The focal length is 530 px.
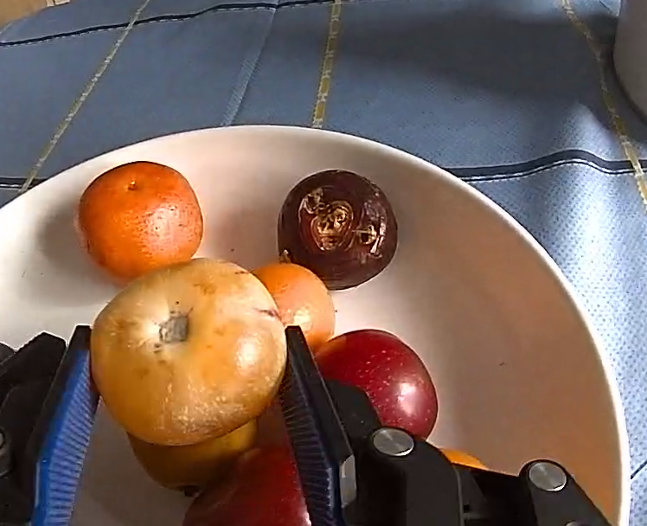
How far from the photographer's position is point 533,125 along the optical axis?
9.15 inches

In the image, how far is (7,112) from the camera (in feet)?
1.015

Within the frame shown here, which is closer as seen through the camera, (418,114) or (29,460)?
(29,460)

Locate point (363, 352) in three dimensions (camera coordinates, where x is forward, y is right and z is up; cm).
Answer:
(13.2, 1.1, -2.2)

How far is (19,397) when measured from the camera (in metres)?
0.086

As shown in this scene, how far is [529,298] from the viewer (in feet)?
0.495

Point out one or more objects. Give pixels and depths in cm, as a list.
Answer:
- yellow-tan round fruit [187, 352]: 10.1 cm
- blue cloth [360, 49]: 28.8 cm
- dark fruit [337, 227]: 17.4 cm
- white plate [515, 309]: 15.4 cm

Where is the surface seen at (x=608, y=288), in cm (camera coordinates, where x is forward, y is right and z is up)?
(17.9, 10.8, -1.2)

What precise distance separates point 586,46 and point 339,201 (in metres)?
0.200

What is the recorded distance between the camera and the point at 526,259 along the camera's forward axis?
0.505 feet

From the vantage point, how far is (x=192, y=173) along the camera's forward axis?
0.676 feet

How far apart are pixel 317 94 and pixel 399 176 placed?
0.358 feet

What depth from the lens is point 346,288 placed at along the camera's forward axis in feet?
0.605

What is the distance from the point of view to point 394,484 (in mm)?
75

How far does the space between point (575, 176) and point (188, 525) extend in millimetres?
194

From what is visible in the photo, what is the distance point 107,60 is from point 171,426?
307mm

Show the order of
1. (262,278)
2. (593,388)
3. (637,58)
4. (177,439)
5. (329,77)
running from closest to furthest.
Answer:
1. (177,439)
2. (593,388)
3. (262,278)
4. (637,58)
5. (329,77)

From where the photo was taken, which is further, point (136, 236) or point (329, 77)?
point (329, 77)
